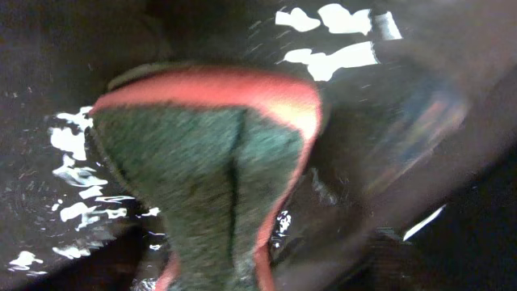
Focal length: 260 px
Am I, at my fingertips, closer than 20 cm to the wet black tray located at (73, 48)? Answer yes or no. Yes
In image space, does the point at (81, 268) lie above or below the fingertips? Below
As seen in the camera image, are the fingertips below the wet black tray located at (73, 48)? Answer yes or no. Yes
